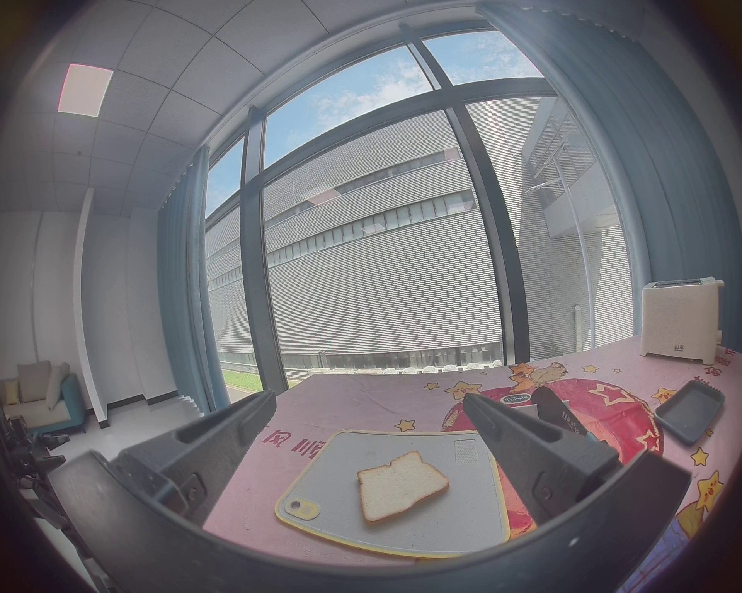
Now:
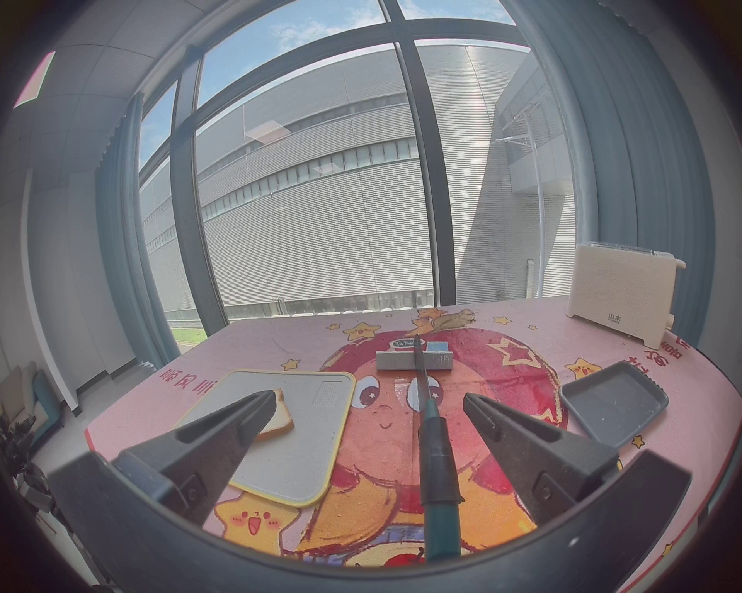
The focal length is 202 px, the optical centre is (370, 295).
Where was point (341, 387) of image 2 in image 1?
[477, 445]
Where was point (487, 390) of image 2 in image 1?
[602, 427]
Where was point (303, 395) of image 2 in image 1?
[440, 455]
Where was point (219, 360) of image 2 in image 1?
[313, 417]
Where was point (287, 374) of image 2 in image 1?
[408, 435]
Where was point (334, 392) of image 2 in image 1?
[473, 450]
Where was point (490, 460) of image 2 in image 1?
hidden
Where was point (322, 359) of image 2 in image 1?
[439, 419]
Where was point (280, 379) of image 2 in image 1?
[403, 440]
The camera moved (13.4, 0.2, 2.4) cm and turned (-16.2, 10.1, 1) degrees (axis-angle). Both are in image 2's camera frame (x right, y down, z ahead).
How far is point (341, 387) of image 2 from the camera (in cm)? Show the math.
Match in image 1: (477, 445)
Lens distortion: too large to triangulate
Depth by eye ~ 24.6 cm
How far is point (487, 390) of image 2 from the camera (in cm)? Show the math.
Match in image 1: (602, 427)
Lens distortion: too large to triangulate
Depth by eye ~ 20.4 cm
